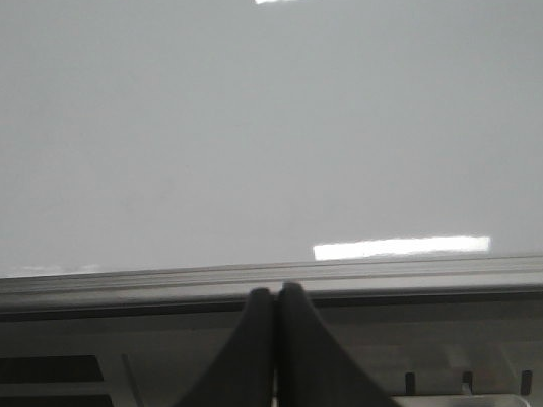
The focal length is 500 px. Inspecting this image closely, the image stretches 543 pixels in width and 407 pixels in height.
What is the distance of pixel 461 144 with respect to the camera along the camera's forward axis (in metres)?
0.281

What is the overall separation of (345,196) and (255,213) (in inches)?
2.16

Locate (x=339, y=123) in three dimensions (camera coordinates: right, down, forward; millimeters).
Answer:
(41, -48, 295)

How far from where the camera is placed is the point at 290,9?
0.307 meters

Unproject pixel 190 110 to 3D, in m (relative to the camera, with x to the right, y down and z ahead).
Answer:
(-0.051, -0.059, 0.314)

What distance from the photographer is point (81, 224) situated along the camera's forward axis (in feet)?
1.045

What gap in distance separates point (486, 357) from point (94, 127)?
305 mm

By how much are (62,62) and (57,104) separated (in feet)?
0.094

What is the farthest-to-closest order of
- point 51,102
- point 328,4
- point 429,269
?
point 51,102 → point 328,4 → point 429,269

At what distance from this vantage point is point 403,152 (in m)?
0.287

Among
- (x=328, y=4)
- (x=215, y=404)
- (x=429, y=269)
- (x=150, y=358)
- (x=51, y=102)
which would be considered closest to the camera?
(x=215, y=404)

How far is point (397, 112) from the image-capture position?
289mm

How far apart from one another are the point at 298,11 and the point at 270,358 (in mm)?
265

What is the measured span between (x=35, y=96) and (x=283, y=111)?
16.9 cm

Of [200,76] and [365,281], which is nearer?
[365,281]

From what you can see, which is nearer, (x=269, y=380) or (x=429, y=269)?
(x=269, y=380)

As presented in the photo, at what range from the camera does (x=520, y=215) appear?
27.3cm

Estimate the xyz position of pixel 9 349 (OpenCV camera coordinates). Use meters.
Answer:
(-0.193, 0.107, 0.376)

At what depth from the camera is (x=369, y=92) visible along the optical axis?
0.294 metres

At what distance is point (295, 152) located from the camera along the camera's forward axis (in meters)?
0.299

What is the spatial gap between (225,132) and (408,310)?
15.2cm

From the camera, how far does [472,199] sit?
0.278 m

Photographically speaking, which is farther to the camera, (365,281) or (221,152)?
(221,152)
